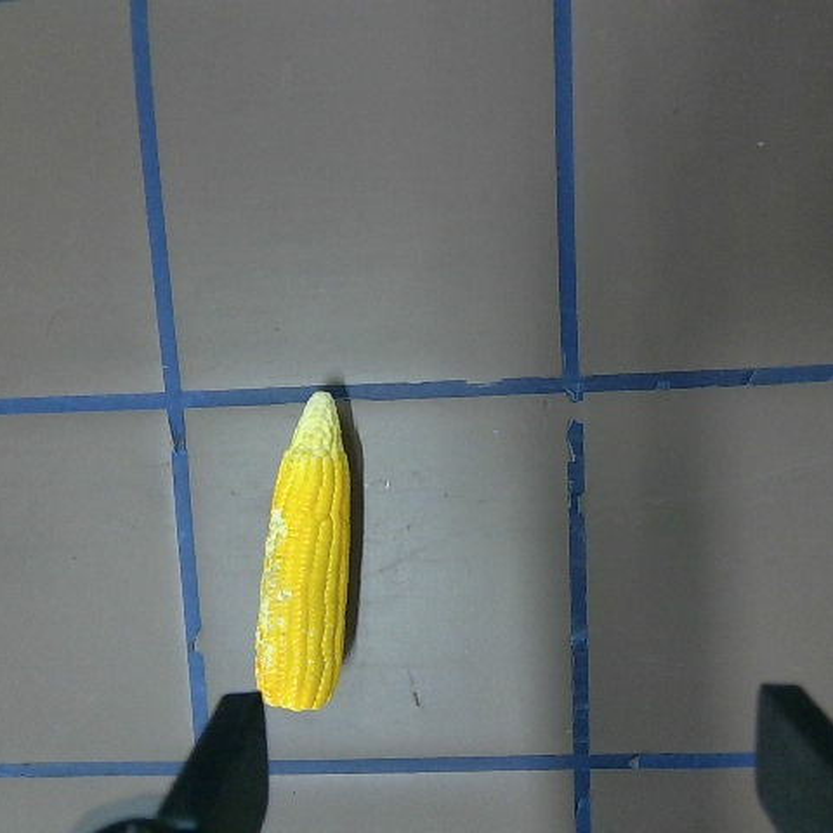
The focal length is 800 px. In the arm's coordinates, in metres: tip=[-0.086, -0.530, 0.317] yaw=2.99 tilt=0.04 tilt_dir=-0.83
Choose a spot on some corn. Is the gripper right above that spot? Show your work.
Corn: at (306, 563)
Spot straight below the gripper: (484, 468)
Offset right in the picture ≈ -0.100 m
Offset up in the picture ≈ -0.046 m
Picture right, in the arm's axes = (cos(yaw), sin(yaw)) = (cos(2.99), sin(2.99)) = (-0.989, 0.151)
Picture up, in the arm's axes = (-sin(yaw), cos(yaw)) = (-0.151, -0.989)
Move = offset right * picture right + offset up * picture up = -0.100 * (-0.989, 0.151) + (-0.046) * (-0.151, -0.989) = (0.106, 0.030) m
Target = tip + move = (-0.086, -0.530) + (0.106, 0.030) = (0.020, -0.500) m
Length of the move = sqrt(0.106^2 + 0.030^2) = 0.110 m
Lined up (within 0.02 m)? 0.110 >= 0.02, so no
